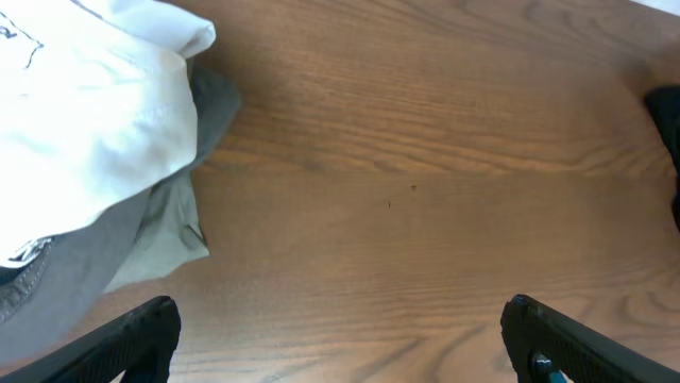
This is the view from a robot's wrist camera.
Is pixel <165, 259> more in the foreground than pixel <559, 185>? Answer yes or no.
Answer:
yes
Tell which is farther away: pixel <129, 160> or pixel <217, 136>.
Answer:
pixel <217, 136>
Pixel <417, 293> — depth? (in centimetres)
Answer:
37.3 cm
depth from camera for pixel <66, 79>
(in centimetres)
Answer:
17.9 cm
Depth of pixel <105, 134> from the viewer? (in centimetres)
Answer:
17.9 cm
